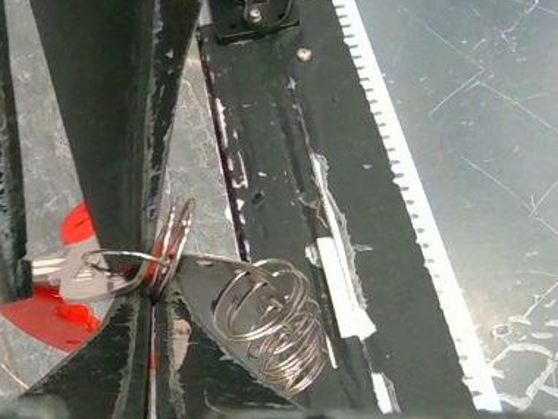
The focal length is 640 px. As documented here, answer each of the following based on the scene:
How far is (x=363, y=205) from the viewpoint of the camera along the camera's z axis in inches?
17.91

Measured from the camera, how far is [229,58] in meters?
0.515

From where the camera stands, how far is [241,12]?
0.525 meters

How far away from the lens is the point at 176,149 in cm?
47.7

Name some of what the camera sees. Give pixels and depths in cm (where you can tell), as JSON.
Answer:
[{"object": "keyring", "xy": [272, 324]}, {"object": "small silver key", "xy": [71, 280]}, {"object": "red fob", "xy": [46, 318], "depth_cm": 17.0}]

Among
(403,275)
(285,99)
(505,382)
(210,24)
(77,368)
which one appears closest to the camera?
(77,368)

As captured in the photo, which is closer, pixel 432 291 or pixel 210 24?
pixel 432 291

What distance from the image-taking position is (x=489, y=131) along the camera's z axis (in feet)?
1.584

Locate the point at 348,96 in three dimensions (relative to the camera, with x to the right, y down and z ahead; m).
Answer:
(0.050, -0.085, 0.496)

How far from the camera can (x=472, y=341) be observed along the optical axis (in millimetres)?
413

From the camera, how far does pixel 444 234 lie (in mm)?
446

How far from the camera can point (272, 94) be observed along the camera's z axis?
1.635 ft

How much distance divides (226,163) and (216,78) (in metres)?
0.079

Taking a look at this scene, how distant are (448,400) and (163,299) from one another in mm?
311

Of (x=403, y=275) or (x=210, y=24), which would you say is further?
(x=210, y=24)

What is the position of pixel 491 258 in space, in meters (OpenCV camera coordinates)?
(0.133, 0.031, 0.439)

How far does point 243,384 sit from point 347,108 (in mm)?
421

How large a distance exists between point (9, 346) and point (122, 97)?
14.03 inches
